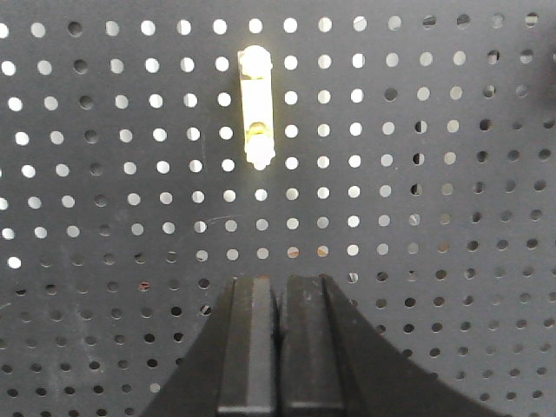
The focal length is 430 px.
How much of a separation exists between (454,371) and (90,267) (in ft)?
0.664

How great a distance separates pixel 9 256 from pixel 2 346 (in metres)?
0.054

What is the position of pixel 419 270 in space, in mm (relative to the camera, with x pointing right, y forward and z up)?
(75, 228, -40)

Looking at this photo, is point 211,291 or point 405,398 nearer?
point 405,398

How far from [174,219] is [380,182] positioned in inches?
4.12

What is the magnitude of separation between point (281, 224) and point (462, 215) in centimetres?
9.3

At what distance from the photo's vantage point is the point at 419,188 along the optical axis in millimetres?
218

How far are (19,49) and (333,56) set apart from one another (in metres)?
0.140

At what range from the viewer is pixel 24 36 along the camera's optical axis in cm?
19.0

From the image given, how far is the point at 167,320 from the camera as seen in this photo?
23.1 centimetres

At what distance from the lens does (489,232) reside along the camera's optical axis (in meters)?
0.224

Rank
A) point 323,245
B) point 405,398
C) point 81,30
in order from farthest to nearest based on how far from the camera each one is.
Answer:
point 323,245 > point 81,30 > point 405,398

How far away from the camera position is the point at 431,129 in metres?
0.209

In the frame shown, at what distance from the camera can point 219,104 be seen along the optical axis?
0.666 ft

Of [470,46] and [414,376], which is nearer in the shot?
[414,376]

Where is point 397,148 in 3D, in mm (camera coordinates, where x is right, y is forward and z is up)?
(58, 211, 23)

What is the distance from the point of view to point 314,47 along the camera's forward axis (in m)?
0.197

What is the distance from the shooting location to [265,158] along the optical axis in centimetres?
19.6

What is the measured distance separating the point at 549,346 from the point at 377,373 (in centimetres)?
22.7

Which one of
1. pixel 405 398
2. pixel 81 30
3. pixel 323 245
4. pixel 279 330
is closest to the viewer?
pixel 405 398

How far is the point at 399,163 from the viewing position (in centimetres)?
21.2

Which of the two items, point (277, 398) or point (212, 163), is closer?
point (277, 398)

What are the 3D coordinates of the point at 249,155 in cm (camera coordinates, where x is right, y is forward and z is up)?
(-1.3, 19.6, 1.8)
